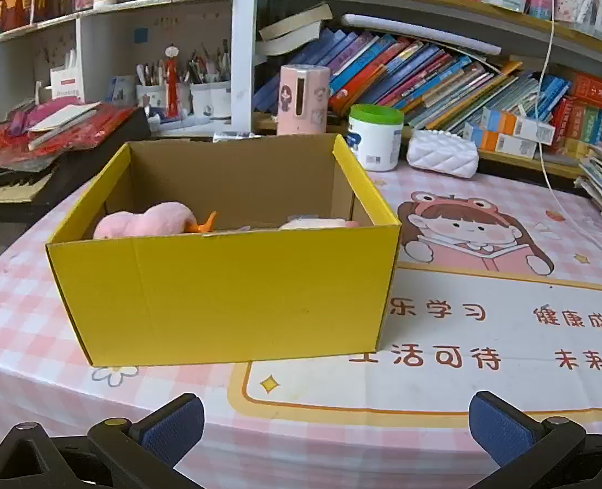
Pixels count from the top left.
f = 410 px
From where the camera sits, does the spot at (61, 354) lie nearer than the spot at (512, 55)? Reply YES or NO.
YES.
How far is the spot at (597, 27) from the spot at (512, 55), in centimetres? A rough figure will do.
22 cm.
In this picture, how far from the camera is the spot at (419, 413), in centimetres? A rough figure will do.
27 cm.
